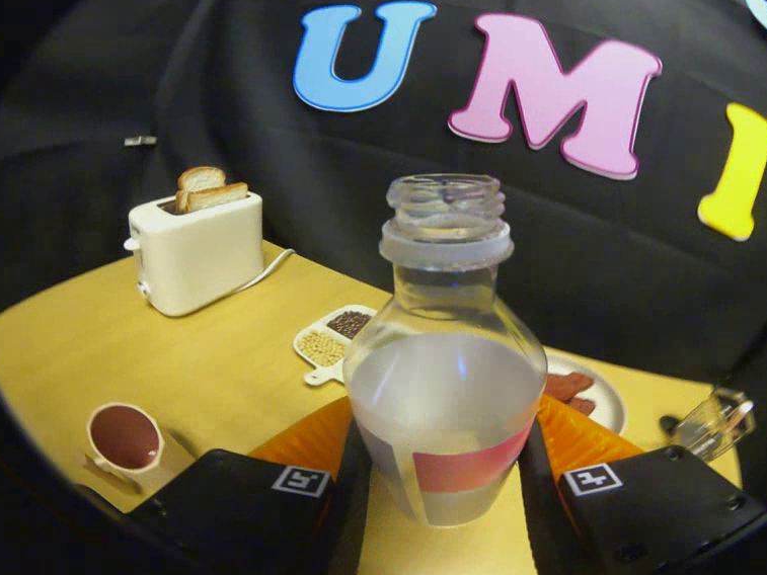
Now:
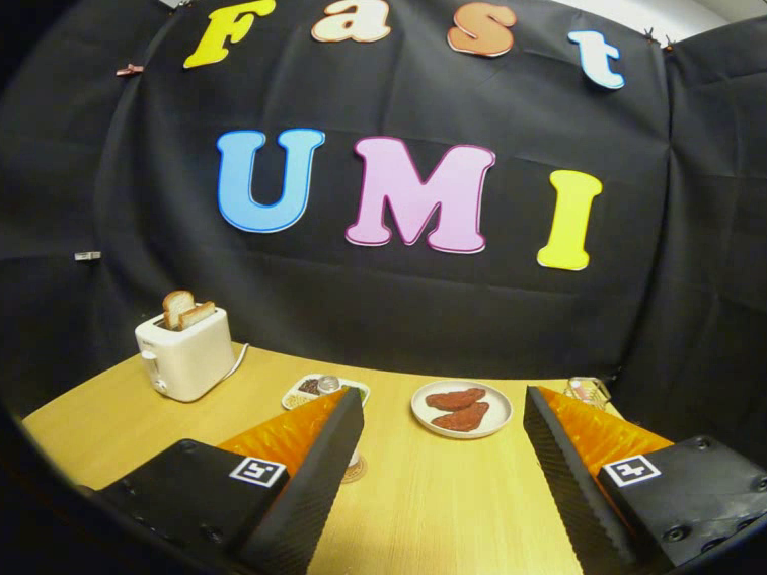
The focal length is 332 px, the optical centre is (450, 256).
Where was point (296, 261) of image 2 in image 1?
[377, 151]
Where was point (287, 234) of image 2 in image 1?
[371, 116]
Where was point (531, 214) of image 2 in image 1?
[697, 150]
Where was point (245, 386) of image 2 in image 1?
[259, 306]
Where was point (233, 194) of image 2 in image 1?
[312, 69]
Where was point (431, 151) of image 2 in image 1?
[577, 41]
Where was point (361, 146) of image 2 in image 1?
[483, 21]
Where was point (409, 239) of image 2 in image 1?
[536, 141]
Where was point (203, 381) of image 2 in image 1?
[200, 290]
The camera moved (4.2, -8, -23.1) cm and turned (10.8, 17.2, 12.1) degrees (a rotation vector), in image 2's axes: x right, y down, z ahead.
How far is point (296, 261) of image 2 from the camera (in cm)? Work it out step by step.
Match in image 1: (377, 151)
Lens distortion: too large to triangulate
Depth ≈ 78.3 cm
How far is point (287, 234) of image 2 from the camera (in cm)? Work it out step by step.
Match in image 1: (371, 116)
Lens distortion: too large to triangulate
Depth ≈ 77.3 cm
